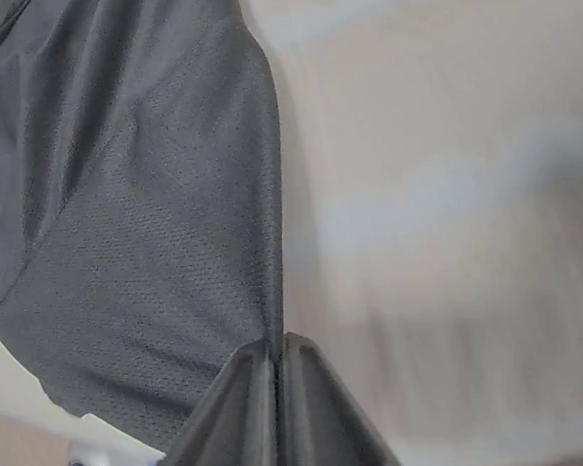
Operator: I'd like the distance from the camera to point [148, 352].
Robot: Roughly 125 mm.
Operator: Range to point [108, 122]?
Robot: Roughly 142 mm.
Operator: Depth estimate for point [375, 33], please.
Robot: Roughly 109 mm.
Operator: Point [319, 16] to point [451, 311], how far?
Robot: Roughly 106 mm.
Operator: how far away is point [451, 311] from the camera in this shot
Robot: Roughly 95 mm.
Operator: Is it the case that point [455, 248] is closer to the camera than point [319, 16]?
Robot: Yes.
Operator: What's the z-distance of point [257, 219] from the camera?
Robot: Roughly 110 mm.
